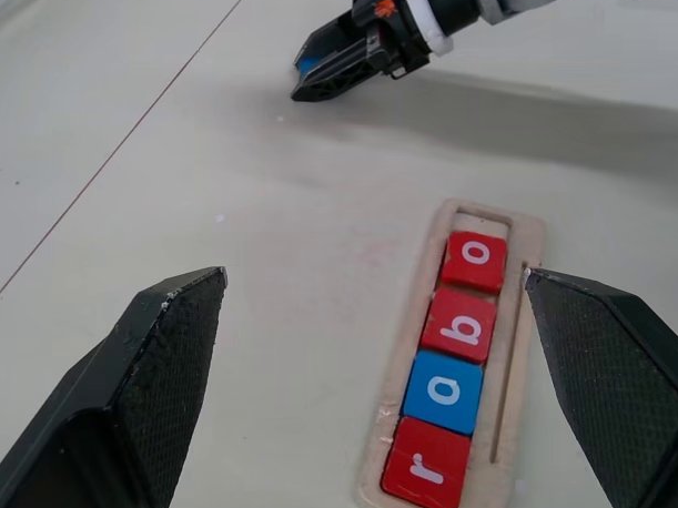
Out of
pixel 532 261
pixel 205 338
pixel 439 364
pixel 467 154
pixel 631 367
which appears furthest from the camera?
pixel 467 154

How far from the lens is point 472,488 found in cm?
17.7

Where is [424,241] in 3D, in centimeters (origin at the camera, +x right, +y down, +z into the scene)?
(4.9, -0.7, 25.1)

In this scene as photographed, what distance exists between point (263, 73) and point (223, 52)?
0.131 feet

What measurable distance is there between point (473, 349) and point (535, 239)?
79 millimetres

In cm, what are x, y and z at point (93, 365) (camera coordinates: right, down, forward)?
(-3.5, 1.6, 6.3)

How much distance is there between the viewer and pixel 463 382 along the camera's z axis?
197mm

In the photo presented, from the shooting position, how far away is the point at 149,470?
0.065 metres

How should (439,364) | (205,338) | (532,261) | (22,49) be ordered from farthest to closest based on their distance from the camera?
(22,49) → (532,261) → (439,364) → (205,338)

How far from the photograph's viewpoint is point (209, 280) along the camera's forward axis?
0.092 m

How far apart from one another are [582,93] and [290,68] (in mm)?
210

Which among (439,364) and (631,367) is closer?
(631,367)

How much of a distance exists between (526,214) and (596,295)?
188 mm

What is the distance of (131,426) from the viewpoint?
2.39 inches

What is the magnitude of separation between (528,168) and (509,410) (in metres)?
0.153

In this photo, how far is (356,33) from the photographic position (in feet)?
0.971

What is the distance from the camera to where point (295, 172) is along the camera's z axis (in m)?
0.283

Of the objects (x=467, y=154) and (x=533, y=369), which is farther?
(x=467, y=154)

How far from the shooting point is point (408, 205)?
0.868ft

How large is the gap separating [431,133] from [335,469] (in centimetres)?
21.3

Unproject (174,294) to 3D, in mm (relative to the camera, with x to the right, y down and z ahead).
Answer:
(-28, 7, 75)

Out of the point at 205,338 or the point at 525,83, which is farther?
the point at 525,83

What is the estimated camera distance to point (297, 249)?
0.253m
